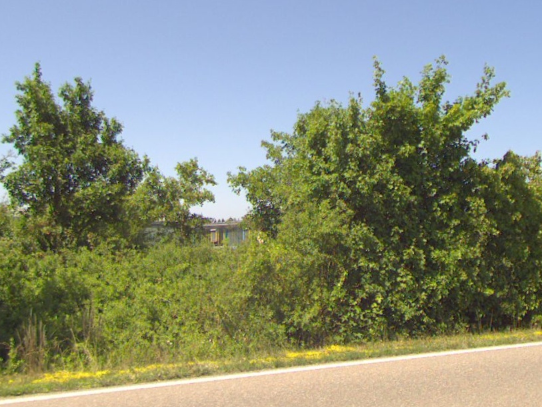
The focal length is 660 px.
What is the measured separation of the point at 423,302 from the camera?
12194mm

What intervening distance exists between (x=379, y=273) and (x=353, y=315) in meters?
0.92

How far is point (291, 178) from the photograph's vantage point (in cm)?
1494

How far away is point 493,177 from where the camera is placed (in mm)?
13271

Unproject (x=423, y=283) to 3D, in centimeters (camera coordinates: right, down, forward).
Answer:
(272, 139, 1201)

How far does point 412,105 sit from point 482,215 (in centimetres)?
249

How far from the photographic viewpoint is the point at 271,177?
16.0 meters

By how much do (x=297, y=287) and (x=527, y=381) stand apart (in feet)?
15.1

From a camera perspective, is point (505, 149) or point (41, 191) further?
point (41, 191)

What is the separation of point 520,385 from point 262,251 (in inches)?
197

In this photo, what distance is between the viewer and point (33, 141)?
1602 centimetres

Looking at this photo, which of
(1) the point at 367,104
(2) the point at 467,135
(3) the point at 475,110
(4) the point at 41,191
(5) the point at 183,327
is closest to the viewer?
(5) the point at 183,327

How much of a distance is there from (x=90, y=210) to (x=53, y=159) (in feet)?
5.56

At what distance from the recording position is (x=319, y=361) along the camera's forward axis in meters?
7.67

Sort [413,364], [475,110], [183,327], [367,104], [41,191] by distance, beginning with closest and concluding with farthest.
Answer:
[413,364], [183,327], [367,104], [475,110], [41,191]

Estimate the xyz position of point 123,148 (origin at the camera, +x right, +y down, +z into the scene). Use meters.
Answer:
(-3.80, -1.35, 16.61)

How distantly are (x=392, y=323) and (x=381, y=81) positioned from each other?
420 centimetres

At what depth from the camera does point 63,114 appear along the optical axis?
16822 millimetres

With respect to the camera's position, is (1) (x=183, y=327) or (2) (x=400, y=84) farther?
(2) (x=400, y=84)

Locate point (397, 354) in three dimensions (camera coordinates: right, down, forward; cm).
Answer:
(155, 181, 823)

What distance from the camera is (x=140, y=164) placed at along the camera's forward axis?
16817 millimetres

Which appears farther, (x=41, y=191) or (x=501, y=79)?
(x=41, y=191)

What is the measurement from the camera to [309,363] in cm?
754
